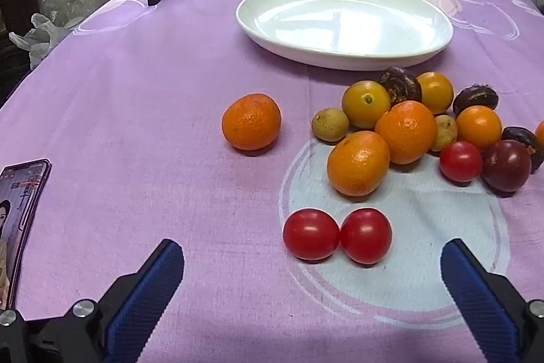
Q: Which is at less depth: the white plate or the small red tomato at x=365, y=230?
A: small red tomato
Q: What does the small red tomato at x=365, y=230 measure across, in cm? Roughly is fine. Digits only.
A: 3
